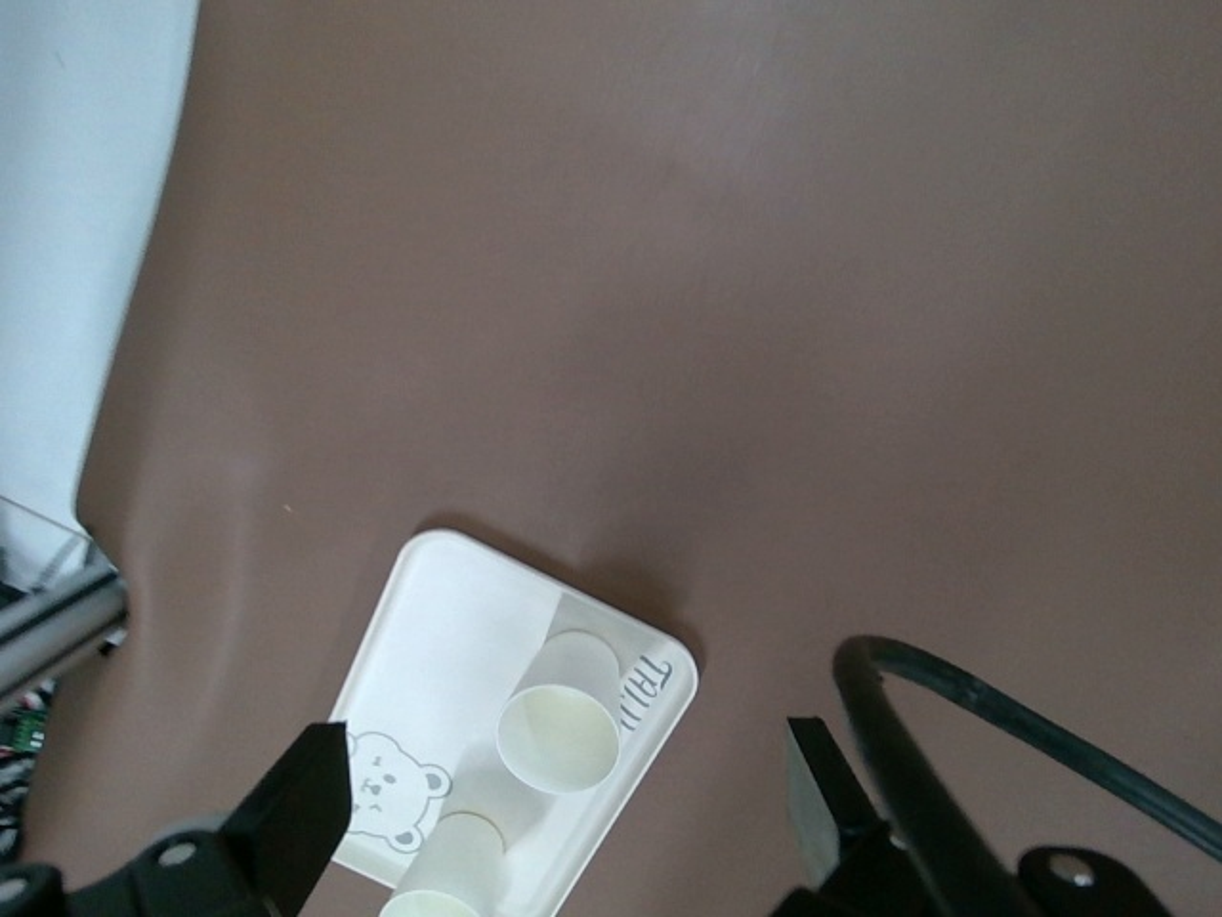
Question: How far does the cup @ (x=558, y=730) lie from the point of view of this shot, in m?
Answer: 0.465 m

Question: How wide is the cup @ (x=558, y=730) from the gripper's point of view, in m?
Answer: 0.070 m

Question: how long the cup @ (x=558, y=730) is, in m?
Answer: 0.097 m

